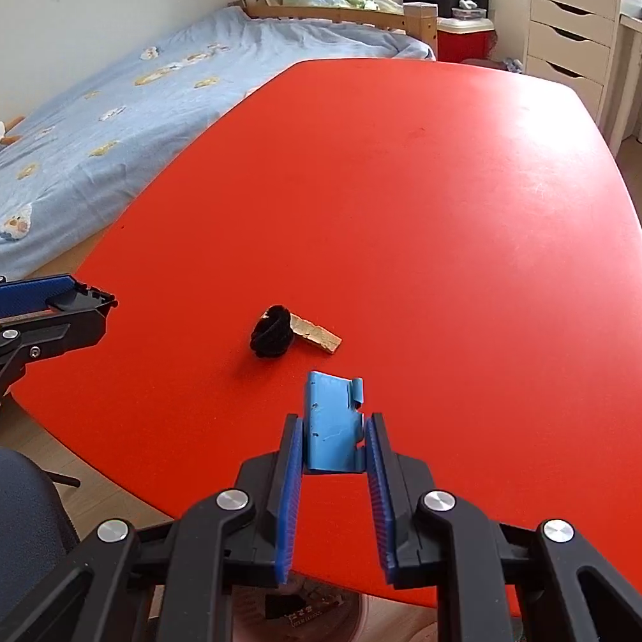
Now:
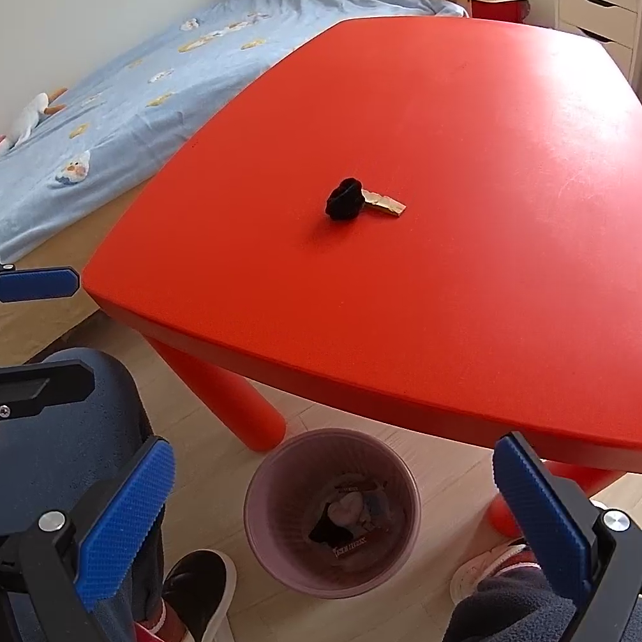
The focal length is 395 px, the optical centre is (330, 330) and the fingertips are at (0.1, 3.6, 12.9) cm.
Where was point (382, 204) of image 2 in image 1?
[313, 338]
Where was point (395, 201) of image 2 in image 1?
[330, 333]
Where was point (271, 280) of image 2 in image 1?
[192, 427]
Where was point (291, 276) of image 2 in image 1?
[212, 425]
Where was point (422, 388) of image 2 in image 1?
[344, 568]
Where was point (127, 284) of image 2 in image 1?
[47, 407]
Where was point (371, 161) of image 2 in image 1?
[308, 270]
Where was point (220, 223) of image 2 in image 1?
[141, 342]
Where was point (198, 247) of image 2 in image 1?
[117, 371]
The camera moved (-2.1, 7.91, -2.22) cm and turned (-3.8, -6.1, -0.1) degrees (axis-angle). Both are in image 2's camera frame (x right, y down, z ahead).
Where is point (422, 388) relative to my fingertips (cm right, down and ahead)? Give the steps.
Same point in image 1: (344, 568)
Lens distortion: too large to triangulate
Depth ≈ 20.0 cm
Right of the camera ≈ 4.8 cm
Down from the camera ≈ 3.0 cm
Offset = (right, down, depth) − fingertips = (4.8, 3.0, 20.0) − (0.1, 3.6, 12.9) = (4.7, -0.6, 7.1) cm
Between the fingers? no
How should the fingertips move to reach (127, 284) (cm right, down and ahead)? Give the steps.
Same point in image 1: (47, 407)
Lens distortion: too large to triangulate
Depth ≈ 29.5 cm
Right of the camera ≈ -16.8 cm
Down from the camera ≈ -3.7 cm
Offset = (right, down, depth) − fingertips = (-16.8, -3.7, 29.5) − (0.1, 3.6, 12.9) = (-16.9, -7.3, 16.6) cm
Between the fingers? no
